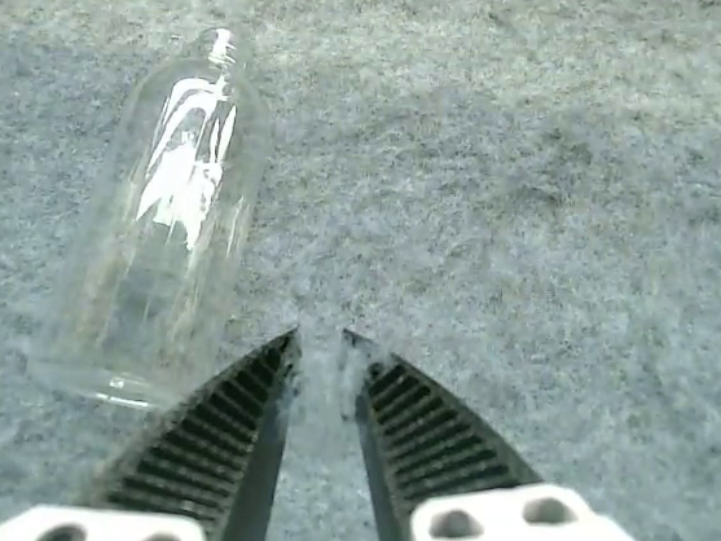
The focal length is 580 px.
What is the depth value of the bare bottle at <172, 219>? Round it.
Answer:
around 7 inches
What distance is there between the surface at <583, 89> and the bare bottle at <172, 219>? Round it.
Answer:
around 6 inches
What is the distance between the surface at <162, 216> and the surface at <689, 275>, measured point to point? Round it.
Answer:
around 7 inches
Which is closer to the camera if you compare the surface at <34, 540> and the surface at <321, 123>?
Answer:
the surface at <34, 540>
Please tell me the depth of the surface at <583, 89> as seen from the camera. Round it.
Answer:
around 8 inches
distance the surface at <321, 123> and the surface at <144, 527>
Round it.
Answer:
around 6 inches
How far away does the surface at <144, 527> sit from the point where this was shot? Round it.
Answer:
around 3 inches
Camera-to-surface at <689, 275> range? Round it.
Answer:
around 7 inches
